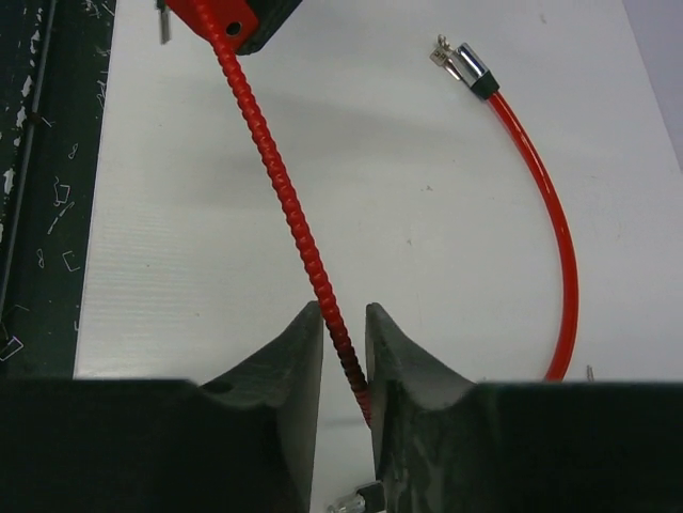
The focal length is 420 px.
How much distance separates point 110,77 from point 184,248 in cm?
14.0

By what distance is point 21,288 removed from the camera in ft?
0.837

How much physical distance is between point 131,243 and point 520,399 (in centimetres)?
28.4

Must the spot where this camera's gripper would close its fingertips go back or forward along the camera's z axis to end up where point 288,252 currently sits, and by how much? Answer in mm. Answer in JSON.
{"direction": "forward", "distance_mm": 162}

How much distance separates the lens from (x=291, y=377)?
0.269 ft

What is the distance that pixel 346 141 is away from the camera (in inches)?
14.30

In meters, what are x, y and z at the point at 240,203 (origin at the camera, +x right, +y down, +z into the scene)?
(-0.078, -0.043, 0.309)

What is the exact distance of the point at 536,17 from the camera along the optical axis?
0.547 meters

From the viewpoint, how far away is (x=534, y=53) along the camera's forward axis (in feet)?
1.701

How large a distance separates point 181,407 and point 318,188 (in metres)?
0.313

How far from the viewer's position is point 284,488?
6.7 cm

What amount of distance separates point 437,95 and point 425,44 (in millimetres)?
65

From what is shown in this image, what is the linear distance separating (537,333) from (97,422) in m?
0.404

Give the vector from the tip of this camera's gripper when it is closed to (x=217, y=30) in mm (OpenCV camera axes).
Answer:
(-41, -94, -13)

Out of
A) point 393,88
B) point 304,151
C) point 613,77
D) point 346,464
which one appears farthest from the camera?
point 613,77

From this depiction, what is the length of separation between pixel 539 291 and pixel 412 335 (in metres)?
0.152

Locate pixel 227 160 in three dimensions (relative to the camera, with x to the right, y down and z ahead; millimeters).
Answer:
(-89, -76, 316)

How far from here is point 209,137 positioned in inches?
12.43

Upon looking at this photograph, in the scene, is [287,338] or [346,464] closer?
[287,338]

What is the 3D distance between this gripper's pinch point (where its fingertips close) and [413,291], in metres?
0.203

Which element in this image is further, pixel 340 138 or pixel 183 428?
pixel 340 138

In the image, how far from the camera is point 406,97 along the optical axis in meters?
0.408

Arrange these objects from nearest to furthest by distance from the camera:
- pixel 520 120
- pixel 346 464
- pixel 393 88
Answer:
pixel 346 464, pixel 393 88, pixel 520 120

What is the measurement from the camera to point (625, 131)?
547mm

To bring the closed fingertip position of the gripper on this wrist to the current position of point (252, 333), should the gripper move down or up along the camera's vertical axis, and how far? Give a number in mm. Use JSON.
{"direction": "down", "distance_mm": 31}

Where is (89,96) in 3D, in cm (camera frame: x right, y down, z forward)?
(-18.8, -12.0, 30.2)
